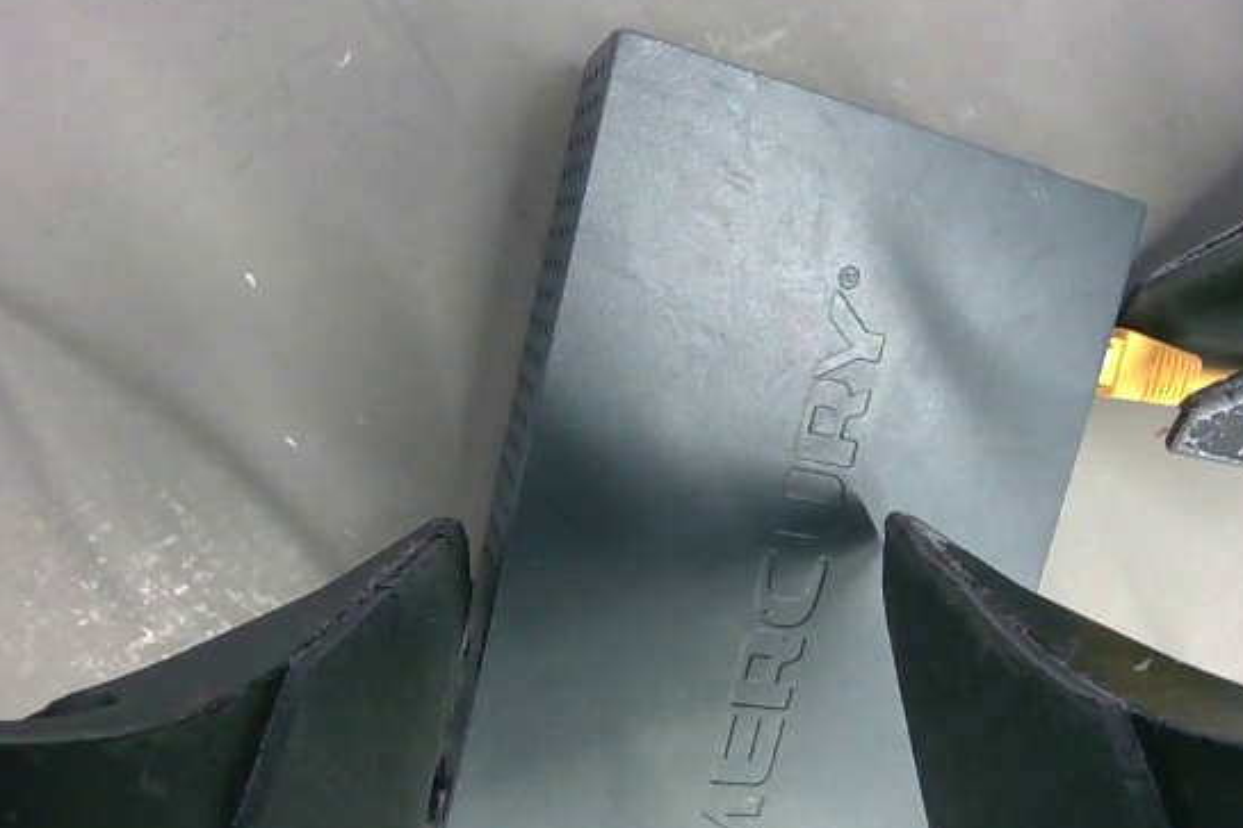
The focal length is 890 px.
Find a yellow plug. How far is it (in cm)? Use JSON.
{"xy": [1152, 372], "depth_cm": 17.6}
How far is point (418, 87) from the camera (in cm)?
14.7
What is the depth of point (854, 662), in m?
0.158
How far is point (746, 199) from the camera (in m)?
0.137
